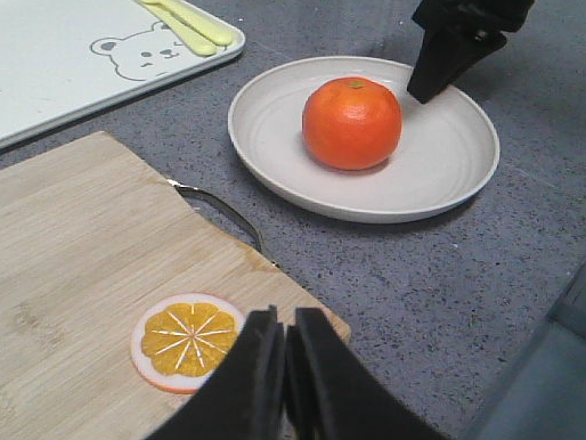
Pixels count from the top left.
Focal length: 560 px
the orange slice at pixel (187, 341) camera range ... 10.9 inches
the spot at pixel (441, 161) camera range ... 17.1 inches
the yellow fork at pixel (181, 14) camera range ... 22.3 inches
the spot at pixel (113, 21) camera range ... 22.3 inches
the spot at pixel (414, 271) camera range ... 13.8 inches
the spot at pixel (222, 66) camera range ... 20.6 inches
